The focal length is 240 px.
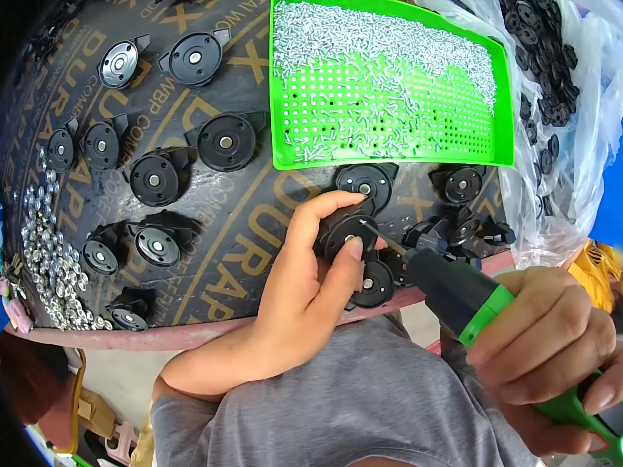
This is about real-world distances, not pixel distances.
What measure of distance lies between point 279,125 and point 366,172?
77 mm

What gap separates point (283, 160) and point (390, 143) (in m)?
0.090

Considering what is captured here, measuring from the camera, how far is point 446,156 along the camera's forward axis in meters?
0.196

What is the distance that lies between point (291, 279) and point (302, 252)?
0.018 m

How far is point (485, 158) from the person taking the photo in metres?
0.203

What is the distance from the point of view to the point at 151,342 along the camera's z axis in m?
0.201

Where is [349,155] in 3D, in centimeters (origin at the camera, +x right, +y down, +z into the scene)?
(2.9, -6.2, 18.0)

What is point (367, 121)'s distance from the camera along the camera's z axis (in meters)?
0.173

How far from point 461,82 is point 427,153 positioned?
0.314ft

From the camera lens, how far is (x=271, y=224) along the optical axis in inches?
7.87

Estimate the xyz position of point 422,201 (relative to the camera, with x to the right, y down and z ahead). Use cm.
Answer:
(11.0, -3.3, 21.9)

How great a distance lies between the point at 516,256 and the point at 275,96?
37.2 cm

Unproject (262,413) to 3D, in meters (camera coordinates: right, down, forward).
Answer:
(-0.045, 0.144, 0.150)

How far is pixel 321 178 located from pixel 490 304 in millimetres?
157

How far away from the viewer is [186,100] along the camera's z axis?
0.154m

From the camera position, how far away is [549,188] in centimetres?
24.6

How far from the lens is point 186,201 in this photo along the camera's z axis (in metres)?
0.179

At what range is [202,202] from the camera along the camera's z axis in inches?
7.20

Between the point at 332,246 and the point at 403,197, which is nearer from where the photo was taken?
the point at 332,246
